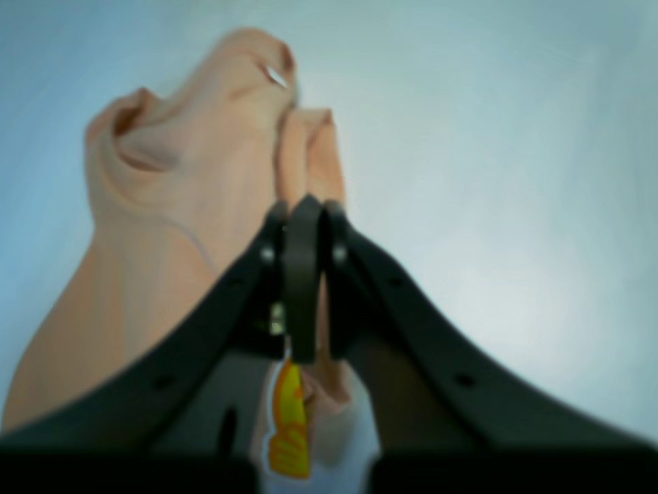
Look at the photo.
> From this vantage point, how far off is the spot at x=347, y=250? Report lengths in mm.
Its depth is about 95mm.
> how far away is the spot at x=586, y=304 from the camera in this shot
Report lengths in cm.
The depth is 17.1cm.
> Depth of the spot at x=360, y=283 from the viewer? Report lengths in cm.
Roughly 8.7cm.
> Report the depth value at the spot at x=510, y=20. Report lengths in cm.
The spot at x=510, y=20 sits about 21.3cm away.
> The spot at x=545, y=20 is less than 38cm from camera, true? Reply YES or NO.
YES
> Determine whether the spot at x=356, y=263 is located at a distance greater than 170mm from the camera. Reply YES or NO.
NO
